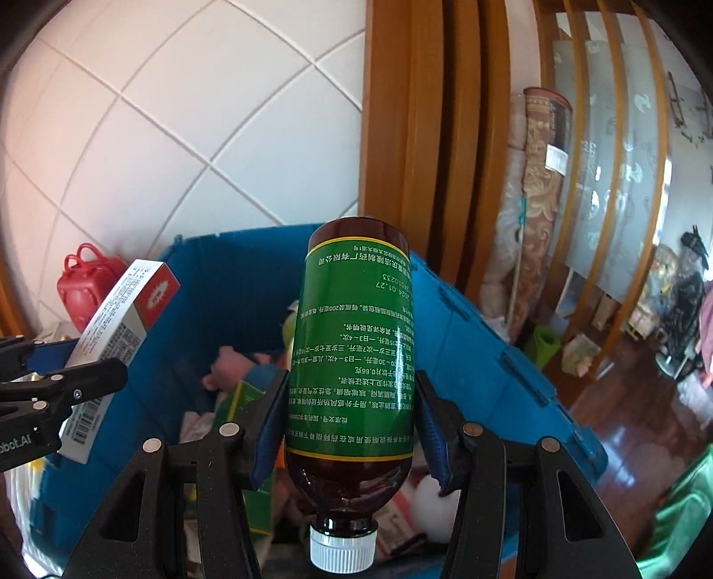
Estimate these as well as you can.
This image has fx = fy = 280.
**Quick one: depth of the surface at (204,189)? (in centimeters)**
67.0

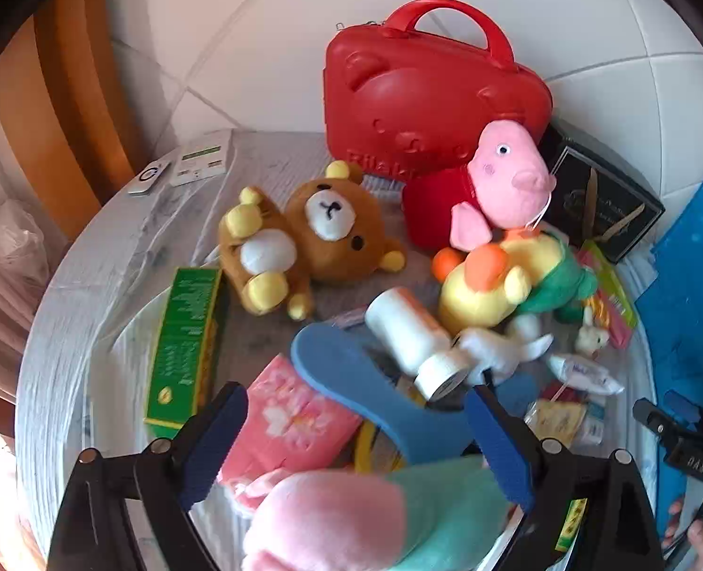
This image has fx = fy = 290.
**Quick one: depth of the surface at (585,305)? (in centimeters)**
29.1

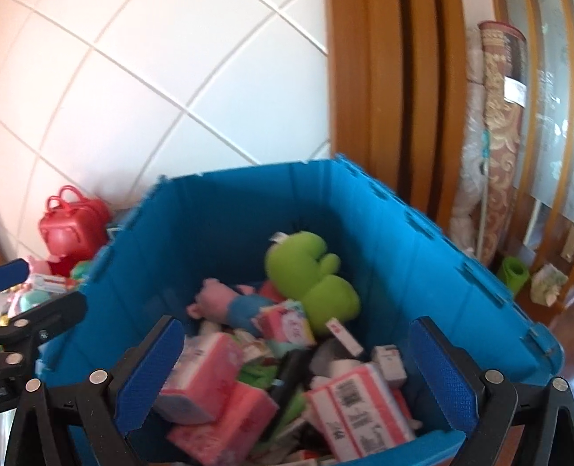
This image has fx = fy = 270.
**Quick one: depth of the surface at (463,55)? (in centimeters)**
63.2

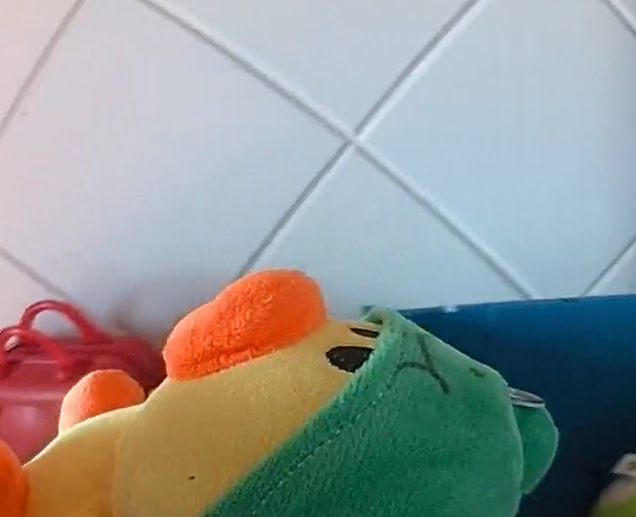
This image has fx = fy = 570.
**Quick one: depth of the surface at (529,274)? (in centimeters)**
80.5

